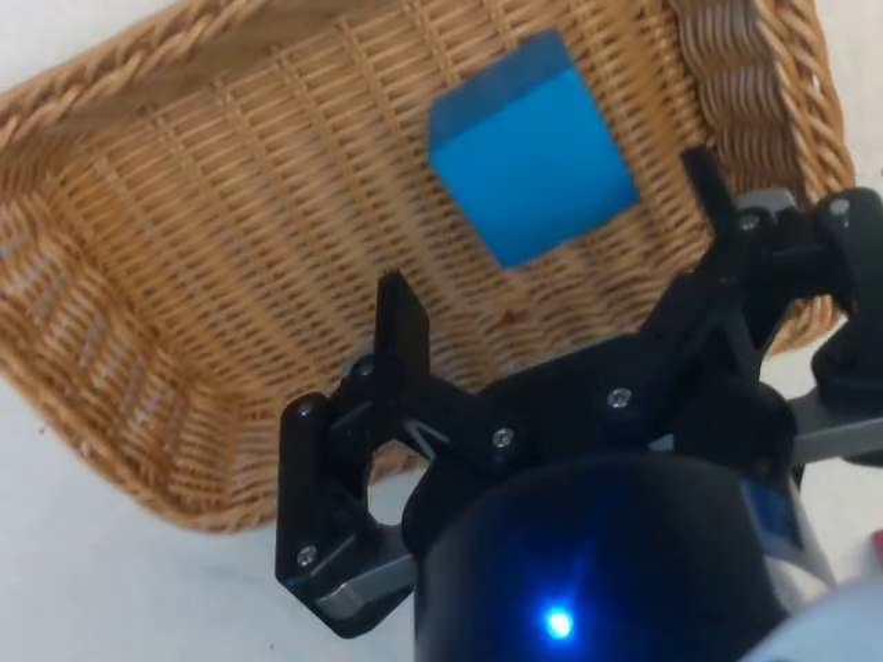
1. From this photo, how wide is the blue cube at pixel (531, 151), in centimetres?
Approximately 5.1 cm.
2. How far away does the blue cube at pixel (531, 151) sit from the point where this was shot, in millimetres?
Its depth is about 252 mm.
